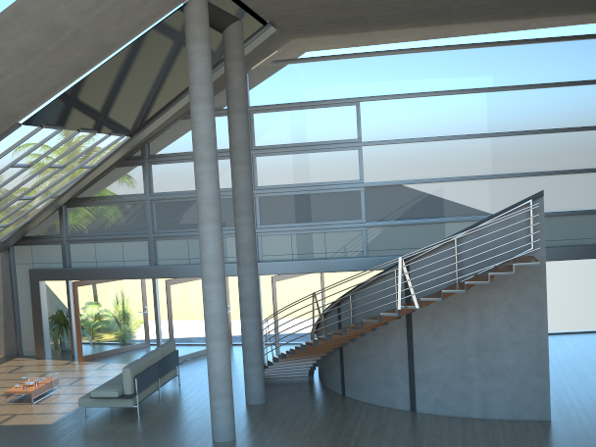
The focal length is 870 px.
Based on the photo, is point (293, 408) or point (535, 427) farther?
point (293, 408)

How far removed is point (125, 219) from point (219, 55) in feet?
17.8

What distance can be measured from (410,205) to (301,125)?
2.97 m

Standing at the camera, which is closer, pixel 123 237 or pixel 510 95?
pixel 510 95

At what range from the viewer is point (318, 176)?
19.5m

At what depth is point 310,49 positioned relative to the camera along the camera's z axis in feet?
68.5

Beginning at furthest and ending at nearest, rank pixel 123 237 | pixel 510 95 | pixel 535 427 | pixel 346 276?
pixel 346 276, pixel 123 237, pixel 510 95, pixel 535 427

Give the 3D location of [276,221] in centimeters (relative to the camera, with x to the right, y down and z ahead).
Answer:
(-48, -5, 1967)

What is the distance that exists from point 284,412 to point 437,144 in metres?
7.22

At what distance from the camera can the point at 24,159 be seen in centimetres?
1567

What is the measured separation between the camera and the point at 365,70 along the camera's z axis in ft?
63.3

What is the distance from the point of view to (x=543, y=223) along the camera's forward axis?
13842 millimetres

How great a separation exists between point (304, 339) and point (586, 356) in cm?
611

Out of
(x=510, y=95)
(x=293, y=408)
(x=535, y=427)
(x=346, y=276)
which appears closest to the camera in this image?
(x=535, y=427)

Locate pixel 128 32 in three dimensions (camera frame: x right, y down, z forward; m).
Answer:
(-2.54, -2.87, 13.05)

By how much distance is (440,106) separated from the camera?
19220mm

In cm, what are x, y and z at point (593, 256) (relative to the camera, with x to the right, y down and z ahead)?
(627, 71, 1908)

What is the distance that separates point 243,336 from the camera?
15834 mm

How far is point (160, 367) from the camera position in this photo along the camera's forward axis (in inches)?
651

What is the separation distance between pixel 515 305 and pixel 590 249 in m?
5.84

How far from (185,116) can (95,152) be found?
2.57 meters

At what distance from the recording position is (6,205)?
17973mm
